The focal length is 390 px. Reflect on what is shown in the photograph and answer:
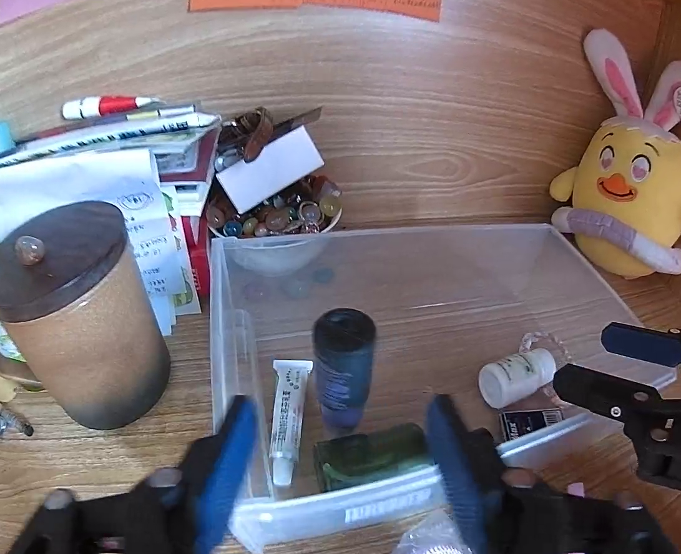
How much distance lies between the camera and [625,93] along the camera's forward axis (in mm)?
304

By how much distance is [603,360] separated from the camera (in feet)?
0.732

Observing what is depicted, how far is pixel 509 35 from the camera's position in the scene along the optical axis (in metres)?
0.295

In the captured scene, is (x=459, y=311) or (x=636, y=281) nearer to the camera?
(x=459, y=311)

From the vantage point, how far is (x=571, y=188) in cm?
39.3

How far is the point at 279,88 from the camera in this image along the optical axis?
294 mm

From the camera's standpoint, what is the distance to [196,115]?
0.204 meters

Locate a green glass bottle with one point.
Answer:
(375, 456)

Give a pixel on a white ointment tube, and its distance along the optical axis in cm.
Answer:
[289,422], 20.3 cm

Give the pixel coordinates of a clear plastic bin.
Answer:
(469, 253)

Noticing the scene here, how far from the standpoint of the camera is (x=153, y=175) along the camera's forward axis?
182mm

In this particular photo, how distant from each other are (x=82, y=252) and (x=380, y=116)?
274mm

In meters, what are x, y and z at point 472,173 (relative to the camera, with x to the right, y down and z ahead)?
(0.142, -0.114, 0.391)

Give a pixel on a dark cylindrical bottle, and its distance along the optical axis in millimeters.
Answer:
(344, 366), 148 millimeters

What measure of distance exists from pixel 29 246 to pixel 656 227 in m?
0.481

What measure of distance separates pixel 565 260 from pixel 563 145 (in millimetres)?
216

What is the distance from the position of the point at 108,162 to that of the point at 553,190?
0.452 metres

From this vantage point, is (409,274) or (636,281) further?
(636,281)

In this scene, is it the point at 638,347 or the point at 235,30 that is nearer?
the point at 638,347

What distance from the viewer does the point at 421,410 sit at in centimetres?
22.8

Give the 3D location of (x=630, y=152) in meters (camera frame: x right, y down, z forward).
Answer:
(0.294, -0.134, 0.296)
